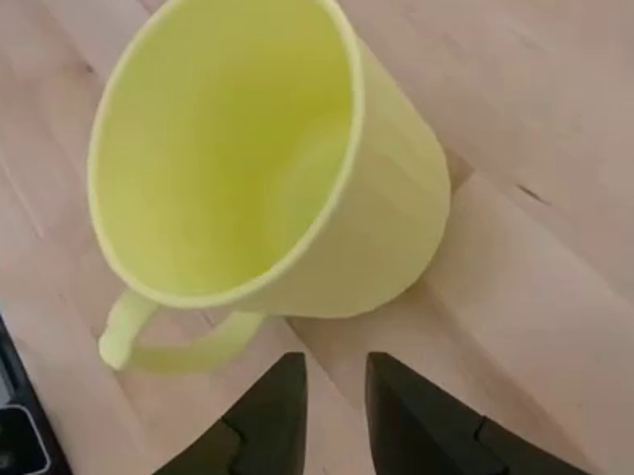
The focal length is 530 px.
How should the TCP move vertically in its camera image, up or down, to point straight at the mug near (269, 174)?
up
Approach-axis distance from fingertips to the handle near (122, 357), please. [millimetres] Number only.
39
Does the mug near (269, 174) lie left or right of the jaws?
left
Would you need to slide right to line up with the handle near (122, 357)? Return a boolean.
False
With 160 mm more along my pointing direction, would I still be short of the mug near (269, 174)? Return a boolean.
False
